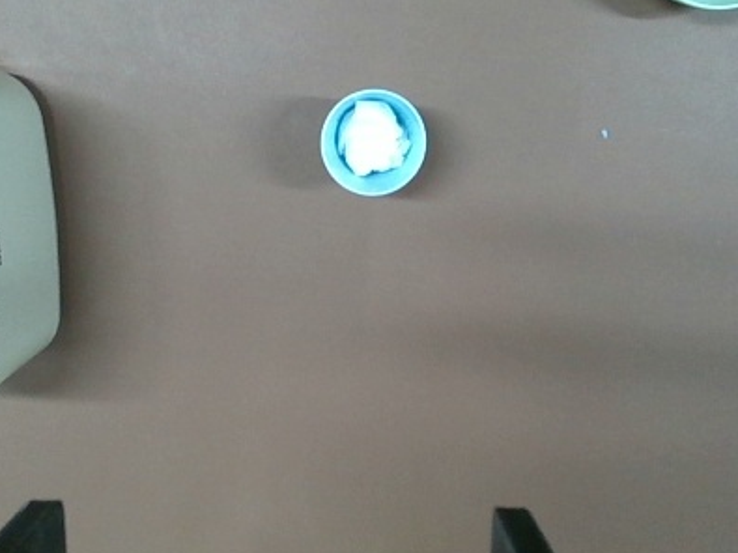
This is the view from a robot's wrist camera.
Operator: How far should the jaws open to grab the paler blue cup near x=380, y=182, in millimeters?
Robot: 81mm
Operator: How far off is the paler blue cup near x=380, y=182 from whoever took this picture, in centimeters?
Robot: 57.5cm
